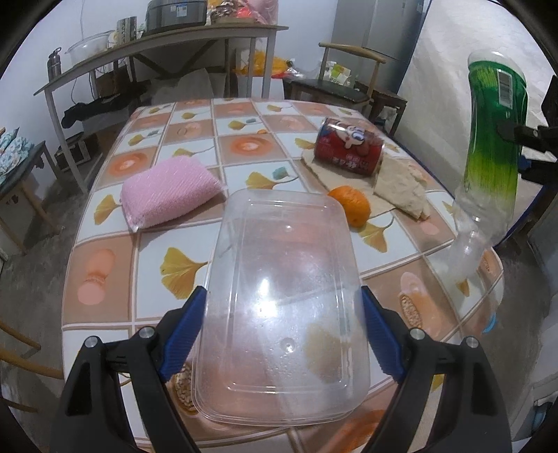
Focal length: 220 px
Input: What is the distance between the point at (357, 360) and the point at (95, 250), measured point to point? Report lengths in mm. Leave out the unit.
Output: 261
Input: How far back from the lens is the point at (95, 250)? Report lengths in mm. Leave out the unit.
Output: 171
Input: Which is the closer of the two, the point at (193, 408) or the point at (333, 75)?
Output: point at (193, 408)
Input: Is the gap between the camera and the point at (151, 341) smaller than 28 mm? Return a boolean.
Output: false
Input: What's the z-distance of the point at (348, 72) from the camera? Report lengths in mm. Leave out the unit.
Output: 1395
Input: checking depth order, the point at (357, 360) or the point at (180, 250) nearer the camera?
Output: point at (357, 360)
